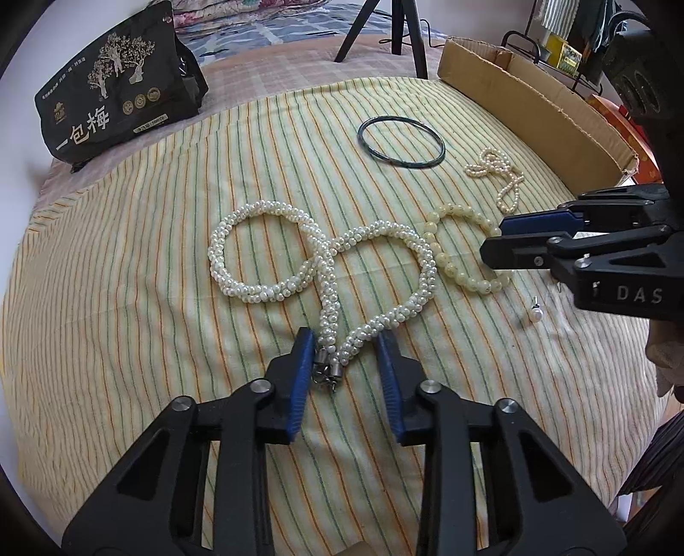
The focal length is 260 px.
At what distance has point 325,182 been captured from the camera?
163 millimetres

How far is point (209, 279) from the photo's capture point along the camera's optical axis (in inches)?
5.11

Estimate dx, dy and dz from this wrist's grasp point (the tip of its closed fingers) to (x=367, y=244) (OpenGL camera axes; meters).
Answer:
(0.013, 0.049, -0.013)

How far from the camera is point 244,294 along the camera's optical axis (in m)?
0.123

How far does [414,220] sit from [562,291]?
4.64 inches

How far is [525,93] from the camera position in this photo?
0.163 meters

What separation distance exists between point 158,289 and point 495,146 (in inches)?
11.20

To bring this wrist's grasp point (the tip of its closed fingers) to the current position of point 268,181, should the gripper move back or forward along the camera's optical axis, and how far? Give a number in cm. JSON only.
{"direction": "forward", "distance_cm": 3.2}

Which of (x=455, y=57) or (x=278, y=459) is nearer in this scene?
(x=278, y=459)

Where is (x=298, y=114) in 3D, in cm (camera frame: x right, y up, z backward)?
(-3.9, 13.6, -20.0)

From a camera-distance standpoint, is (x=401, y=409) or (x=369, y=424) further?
(x=369, y=424)

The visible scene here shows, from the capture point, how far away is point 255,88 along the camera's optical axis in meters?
0.238

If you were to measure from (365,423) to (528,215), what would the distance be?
0.152 meters

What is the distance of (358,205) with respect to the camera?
155 millimetres

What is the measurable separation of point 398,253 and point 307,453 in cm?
11.1

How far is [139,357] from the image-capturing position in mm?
106

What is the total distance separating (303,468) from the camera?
0.093m

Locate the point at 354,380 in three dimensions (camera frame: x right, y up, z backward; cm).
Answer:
(0.5, -5.0, -11.2)

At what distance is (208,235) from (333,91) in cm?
19.2

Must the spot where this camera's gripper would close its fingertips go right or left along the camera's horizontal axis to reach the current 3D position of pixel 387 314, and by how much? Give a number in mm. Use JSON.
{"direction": "right", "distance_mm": 21}

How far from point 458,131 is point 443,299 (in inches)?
6.60

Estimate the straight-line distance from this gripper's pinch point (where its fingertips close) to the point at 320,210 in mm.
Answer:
74

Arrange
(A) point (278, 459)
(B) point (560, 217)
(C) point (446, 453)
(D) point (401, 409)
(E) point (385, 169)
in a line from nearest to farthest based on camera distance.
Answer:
1. (C) point (446, 453)
2. (D) point (401, 409)
3. (A) point (278, 459)
4. (B) point (560, 217)
5. (E) point (385, 169)

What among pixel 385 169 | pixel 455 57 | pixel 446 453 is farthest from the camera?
pixel 455 57

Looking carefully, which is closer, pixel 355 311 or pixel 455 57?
pixel 355 311

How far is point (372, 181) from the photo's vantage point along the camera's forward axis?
0.540ft

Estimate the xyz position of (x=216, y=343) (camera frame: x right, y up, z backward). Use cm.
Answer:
(-6.2, -3.6, -11.5)
